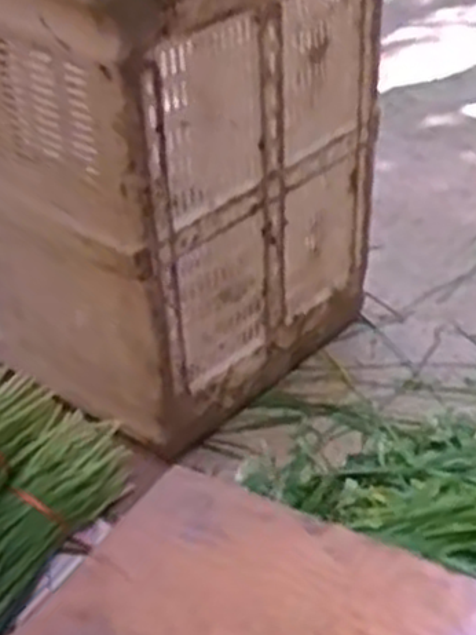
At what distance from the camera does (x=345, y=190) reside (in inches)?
46.18

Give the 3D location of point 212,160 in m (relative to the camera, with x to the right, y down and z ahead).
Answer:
(-0.024, -0.153, 0.987)

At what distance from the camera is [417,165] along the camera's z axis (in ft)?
5.26

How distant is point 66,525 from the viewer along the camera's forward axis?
1053 mm

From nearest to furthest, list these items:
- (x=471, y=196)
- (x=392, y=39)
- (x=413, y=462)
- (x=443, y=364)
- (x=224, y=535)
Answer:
(x=224, y=535) < (x=413, y=462) < (x=443, y=364) < (x=471, y=196) < (x=392, y=39)

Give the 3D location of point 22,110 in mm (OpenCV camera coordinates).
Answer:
(-221, -213, 1066)

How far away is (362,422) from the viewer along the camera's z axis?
3.820 feet

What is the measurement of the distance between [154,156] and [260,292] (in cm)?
26.0

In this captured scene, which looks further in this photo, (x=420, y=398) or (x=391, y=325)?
(x=391, y=325)

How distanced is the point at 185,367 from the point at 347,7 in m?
0.41

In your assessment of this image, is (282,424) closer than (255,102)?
No

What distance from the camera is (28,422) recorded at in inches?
43.05

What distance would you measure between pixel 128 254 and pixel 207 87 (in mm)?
173

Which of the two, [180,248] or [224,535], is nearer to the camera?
[224,535]

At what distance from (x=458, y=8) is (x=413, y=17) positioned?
103 mm

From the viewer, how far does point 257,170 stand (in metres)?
1.04

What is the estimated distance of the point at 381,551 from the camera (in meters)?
0.65

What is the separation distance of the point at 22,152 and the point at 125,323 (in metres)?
0.23

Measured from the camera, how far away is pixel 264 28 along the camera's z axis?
955 millimetres

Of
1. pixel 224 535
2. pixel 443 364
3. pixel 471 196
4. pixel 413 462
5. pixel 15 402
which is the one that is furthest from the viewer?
pixel 471 196

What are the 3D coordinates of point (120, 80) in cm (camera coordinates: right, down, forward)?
(-9.8, -19.9, 86.0)

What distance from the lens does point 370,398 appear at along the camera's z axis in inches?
47.46

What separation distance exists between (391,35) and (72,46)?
1.22 m
